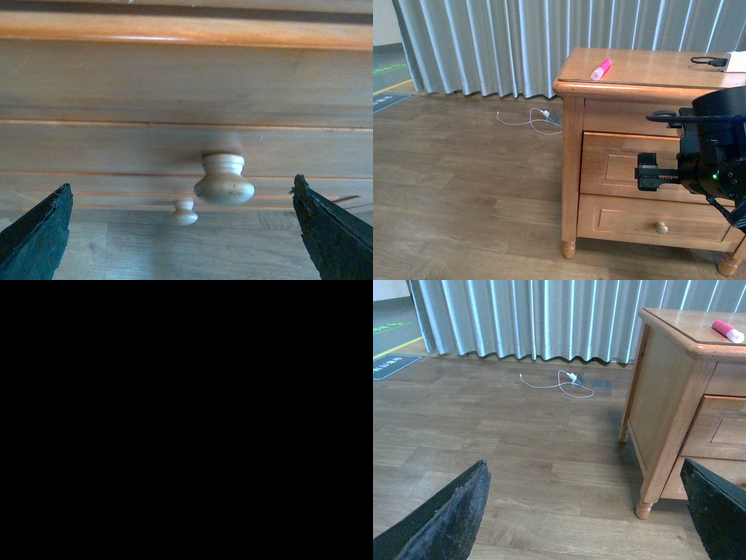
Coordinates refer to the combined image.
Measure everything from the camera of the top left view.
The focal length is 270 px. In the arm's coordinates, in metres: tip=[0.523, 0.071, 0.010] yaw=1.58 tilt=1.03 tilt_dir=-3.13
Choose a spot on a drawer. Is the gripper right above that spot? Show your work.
Drawer: at (108, 148)
Where the gripper would land: (160, 257)
Gap right in the image ≈ -0.027 m
Gap up in the image ≈ 0.015 m
Image right, in the arm's axes = (cos(yaw), sin(yaw)) = (cos(1.58), sin(1.58)) = (-0.009, 1.000)
Image up, in the arm's axes = (-sin(yaw), cos(yaw)) = (-1.000, -0.009)
Move = gap right × image right + gap up × image up = -0.027 × (-0.009, 1.000) + 0.015 × (-1.000, -0.009) = (-0.015, -0.027) m
Goal = tip + move = (0.523, 0.071) + (-0.015, -0.027) = (0.508, 0.044) m
Length of the move = √((-0.015)² + (-0.027)²) = 0.031 m
Lined up (within 0.02 m)? 0.031 ≥ 0.02, so no
